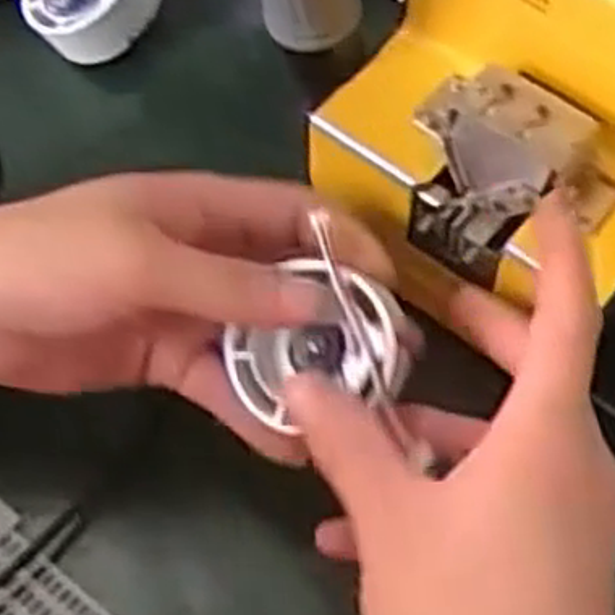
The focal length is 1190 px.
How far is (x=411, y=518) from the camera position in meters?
0.321

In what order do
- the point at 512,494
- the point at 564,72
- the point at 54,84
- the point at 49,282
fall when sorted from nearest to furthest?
the point at 512,494
the point at 49,282
the point at 564,72
the point at 54,84

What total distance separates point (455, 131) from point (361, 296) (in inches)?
2.77

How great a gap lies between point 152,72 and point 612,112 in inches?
8.66

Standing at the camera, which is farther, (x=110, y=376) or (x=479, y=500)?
(x=110, y=376)

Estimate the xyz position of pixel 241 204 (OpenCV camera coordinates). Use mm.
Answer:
(-21, -34, 393)

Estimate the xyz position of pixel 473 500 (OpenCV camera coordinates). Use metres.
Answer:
(0.045, 0.052, 0.319)

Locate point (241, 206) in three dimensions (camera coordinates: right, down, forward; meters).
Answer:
(-0.021, -0.033, 0.393)

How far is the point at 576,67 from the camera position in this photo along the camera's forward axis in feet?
1.269

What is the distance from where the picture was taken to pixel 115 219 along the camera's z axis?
1.186ft

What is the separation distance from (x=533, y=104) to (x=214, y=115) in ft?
0.609

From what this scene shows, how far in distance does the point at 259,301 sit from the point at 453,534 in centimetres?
9.3

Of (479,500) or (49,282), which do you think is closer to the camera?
(479,500)

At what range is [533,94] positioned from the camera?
1.269 ft

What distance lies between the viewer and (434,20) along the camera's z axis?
416 millimetres

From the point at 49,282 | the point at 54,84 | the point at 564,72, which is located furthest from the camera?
the point at 54,84

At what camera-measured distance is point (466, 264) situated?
0.407 m

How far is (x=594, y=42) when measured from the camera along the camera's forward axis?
373 millimetres

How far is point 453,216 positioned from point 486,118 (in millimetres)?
36

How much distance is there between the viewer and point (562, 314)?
33.0cm

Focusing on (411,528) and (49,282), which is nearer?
(411,528)

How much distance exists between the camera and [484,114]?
15.26 inches

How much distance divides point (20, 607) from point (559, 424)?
19.6 cm
